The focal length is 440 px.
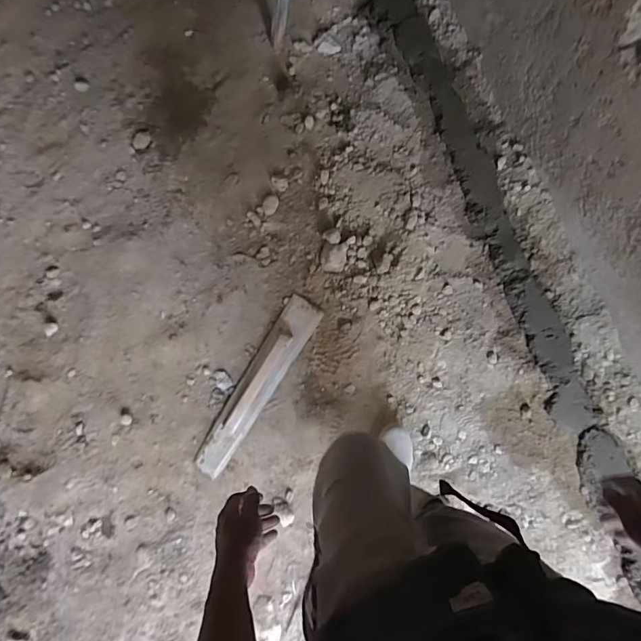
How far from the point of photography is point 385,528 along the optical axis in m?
0.66

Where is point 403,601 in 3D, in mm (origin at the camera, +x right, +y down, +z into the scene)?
(92, 307, 484)

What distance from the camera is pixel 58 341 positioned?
1.42m

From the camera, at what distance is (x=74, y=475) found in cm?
135.5

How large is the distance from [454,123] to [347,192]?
0.44 metres

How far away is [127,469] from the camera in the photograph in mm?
1360

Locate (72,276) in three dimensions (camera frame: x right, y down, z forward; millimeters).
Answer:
(-791, -144, 1452)

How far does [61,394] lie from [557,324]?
153.3 centimetres

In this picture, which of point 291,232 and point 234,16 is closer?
point 291,232

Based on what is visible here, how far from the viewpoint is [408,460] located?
1.27 metres

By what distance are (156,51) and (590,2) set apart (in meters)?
1.38

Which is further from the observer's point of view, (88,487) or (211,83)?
(211,83)

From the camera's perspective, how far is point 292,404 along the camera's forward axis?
1356 millimetres

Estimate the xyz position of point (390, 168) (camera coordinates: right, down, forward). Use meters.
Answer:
(0.233, -0.501, 1.420)

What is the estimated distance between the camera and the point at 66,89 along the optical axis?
1.58 meters

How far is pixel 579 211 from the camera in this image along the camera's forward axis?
124.3 cm

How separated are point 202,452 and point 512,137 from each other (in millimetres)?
1408

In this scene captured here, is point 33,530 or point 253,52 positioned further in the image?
point 253,52

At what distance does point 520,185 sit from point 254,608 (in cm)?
151.6

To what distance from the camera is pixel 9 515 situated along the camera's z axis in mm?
1356

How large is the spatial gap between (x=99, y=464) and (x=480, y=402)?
115.5 cm
